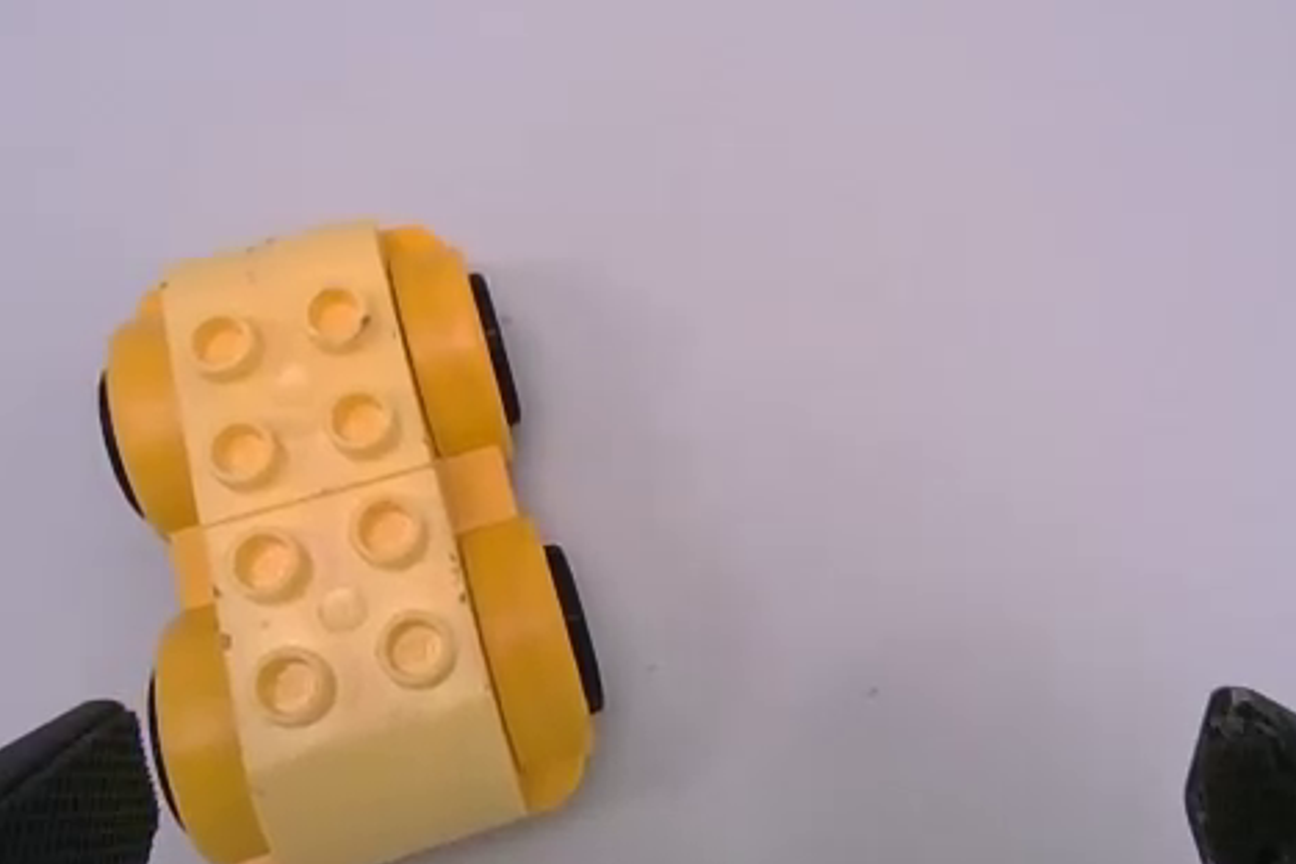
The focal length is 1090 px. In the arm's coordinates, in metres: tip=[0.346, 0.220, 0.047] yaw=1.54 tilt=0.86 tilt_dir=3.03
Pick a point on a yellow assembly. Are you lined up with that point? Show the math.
Yellow assembly: pixel (375, 685)
Spot straight below the gripper: (621, 784)
Error right in the image ≈ -0.033 m
Error up in the image ≈ 0.011 m
Image right, in the arm's axes = (cos(yaw), sin(yaw)) = (cos(1.54), sin(1.54)) = (0.031, 1.000)
Image up, in the arm's axes = (-sin(yaw), cos(yaw)) = (-1.000, 0.031)
Move = error right · image right + error up · image up = -0.033 · (0.031, 1.000) + 0.011 · (-1.000, 0.031) = (-0.012, -0.033) m
Goal = tip + move = (0.346, 0.220) + (-0.012, -0.033) = (0.334, 0.187) m
Length of the move = √((-0.012)² + (-0.033)²) = 0.035 m
Lined up (within 0.02 m)? 0.035 ≥ 0.02, so no
